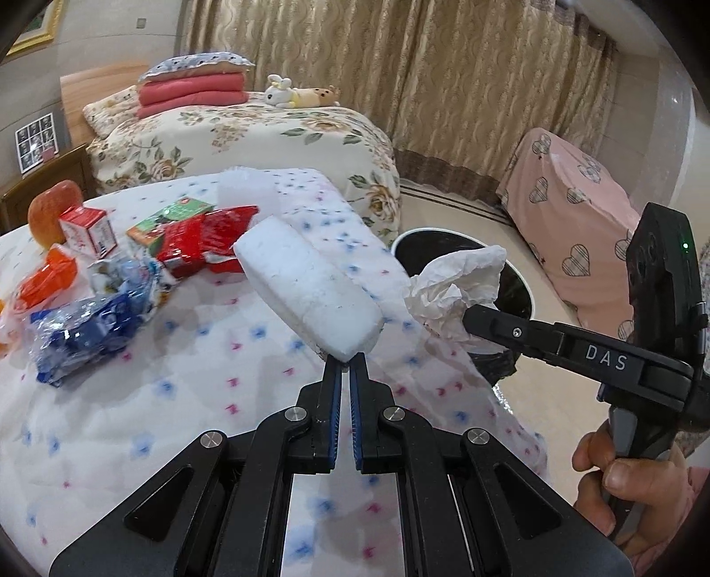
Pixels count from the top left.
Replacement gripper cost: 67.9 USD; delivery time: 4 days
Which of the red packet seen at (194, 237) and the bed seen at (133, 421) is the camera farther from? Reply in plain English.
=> Between the red packet seen at (194, 237) and the bed seen at (133, 421), the object deeper in the scene is the red packet.
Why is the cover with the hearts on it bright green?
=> It's pink, not green.
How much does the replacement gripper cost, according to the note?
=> The replacement gripper costs 67.9 USD.
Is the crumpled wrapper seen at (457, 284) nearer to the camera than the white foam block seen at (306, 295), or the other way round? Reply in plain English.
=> Comparing how far the white foam block seen at (306, 295) and the crumpled wrapper seen at (457, 284) are from the camera, the nearer is the white foam block.
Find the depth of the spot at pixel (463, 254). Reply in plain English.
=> The estimated depth of the spot at pixel (463, 254) from the camera is 6.0 in.
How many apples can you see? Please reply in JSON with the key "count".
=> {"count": 1}
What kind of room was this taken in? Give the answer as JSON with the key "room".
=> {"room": "bedroom"}
